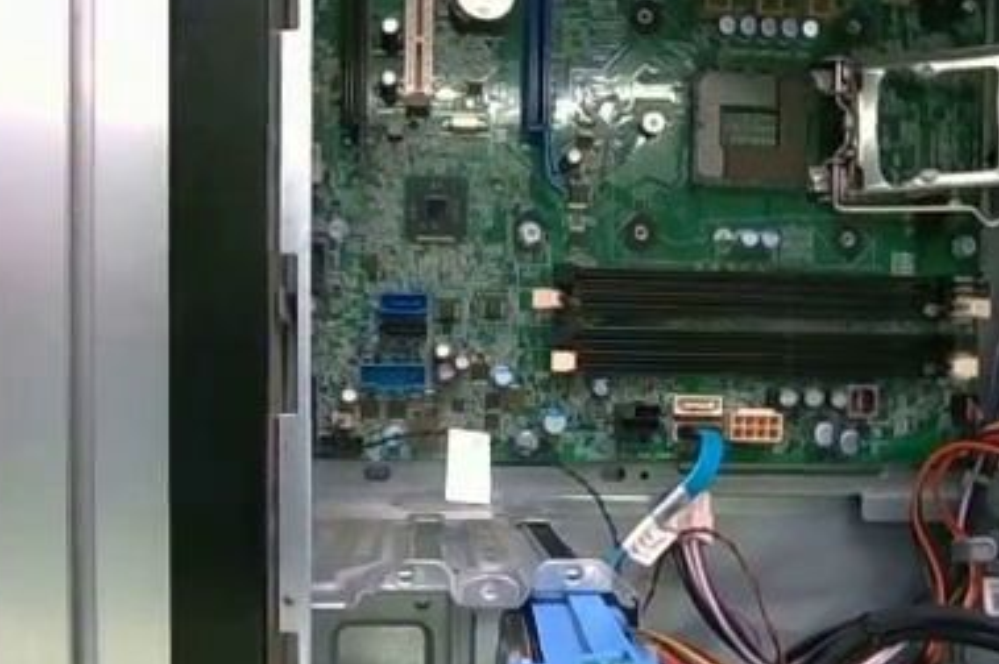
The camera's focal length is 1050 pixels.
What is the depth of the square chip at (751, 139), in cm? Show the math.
Real size ~ 4.0 cm
Endpoints: (750, 187), (754, 73)
Size in pixels = sqrt((754 - 750)**2 + (187 - 73)**2) = 114 px
Distance = focal length * real size / size in pixels = 1050 * 4.0 / 114 = 36.8 cm
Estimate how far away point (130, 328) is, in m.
0.374
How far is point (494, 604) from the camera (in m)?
0.225
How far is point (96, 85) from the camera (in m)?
0.370
